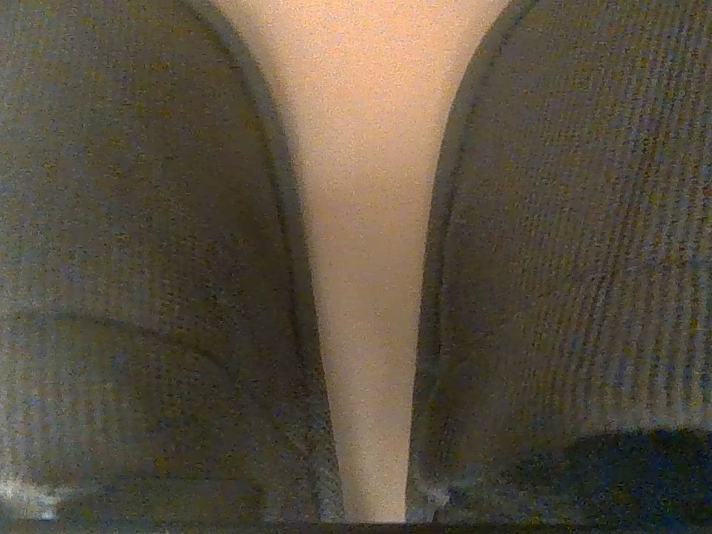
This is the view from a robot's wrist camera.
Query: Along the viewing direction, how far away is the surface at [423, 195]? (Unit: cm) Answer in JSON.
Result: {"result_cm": 12.7}
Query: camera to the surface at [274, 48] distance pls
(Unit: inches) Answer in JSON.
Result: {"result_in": 5.0}
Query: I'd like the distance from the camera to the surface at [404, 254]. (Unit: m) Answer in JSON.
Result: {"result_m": 0.127}
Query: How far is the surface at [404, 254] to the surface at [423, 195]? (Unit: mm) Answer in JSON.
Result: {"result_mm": 16}
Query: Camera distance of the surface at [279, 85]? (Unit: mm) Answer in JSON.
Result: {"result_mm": 128}
